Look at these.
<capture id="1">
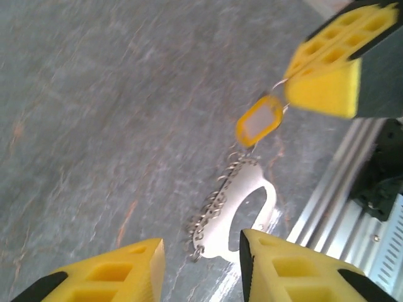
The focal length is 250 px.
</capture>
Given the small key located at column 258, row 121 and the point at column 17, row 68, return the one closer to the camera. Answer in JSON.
{"estimate": "small key located at column 258, row 121"}
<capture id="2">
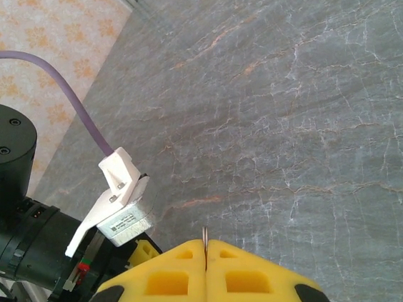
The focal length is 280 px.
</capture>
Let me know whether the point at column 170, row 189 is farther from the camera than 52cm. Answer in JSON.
{"estimate": false}
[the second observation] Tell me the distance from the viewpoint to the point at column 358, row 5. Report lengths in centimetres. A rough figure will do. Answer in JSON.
{"estimate_cm": 28}
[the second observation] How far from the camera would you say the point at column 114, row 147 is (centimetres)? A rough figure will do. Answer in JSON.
{"estimate_cm": 50}
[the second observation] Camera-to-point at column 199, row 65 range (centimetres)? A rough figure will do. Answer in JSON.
{"estimate_cm": 43}
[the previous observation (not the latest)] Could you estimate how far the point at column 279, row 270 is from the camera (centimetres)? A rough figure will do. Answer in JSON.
{"estimate_cm": 7}
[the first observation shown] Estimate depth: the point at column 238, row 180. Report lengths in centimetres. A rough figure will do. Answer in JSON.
{"estimate_cm": 35}
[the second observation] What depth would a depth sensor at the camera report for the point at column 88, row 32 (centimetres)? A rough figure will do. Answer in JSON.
{"estimate_cm": 77}
